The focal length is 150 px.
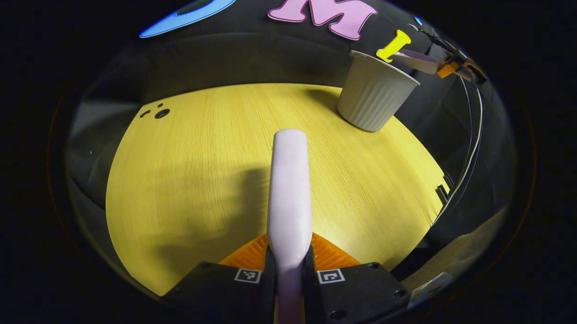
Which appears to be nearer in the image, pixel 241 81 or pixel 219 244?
pixel 219 244

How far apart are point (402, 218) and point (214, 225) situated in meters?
0.328

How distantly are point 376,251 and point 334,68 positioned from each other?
635 mm

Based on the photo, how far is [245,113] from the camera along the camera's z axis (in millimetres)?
327

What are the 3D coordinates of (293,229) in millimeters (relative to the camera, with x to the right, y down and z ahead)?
(4, 56, 99)

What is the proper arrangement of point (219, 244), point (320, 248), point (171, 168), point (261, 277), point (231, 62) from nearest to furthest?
point (261, 277)
point (320, 248)
point (219, 244)
point (171, 168)
point (231, 62)

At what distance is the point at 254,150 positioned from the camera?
10.24 inches

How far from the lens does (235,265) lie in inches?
2.89

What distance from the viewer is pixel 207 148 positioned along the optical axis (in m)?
0.247

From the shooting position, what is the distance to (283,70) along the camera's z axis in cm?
41.4

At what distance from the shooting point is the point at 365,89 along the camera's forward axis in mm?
276

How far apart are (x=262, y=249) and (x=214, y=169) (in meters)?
0.172

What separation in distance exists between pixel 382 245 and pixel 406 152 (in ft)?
1.063

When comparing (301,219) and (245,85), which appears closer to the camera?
(301,219)

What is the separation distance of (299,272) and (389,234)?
20.6 centimetres

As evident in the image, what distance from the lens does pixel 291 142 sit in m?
0.145

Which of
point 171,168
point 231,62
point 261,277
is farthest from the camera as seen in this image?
point 231,62

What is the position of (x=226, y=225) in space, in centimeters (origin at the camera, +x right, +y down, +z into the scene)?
(-8.2, 9.6, 16.9)

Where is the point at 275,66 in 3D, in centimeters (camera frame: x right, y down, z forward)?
(-4.1, -35.3, 39.1)

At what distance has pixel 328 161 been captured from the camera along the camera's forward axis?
27.1 cm

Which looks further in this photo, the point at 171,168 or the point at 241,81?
the point at 241,81

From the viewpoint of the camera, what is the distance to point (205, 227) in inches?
6.33

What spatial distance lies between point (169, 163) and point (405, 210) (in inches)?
18.75
